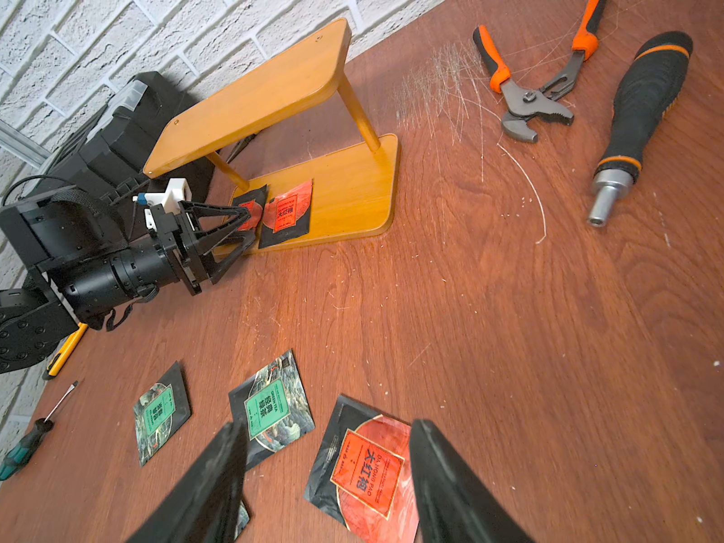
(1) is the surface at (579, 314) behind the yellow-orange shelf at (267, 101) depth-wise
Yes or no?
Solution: no
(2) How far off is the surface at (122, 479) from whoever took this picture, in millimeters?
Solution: 344 mm
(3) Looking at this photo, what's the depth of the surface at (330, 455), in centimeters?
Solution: 25.5 cm
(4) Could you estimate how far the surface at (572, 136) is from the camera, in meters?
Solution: 0.297 m
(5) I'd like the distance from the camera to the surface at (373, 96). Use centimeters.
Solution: 46.5 cm
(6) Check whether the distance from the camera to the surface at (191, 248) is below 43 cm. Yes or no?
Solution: yes
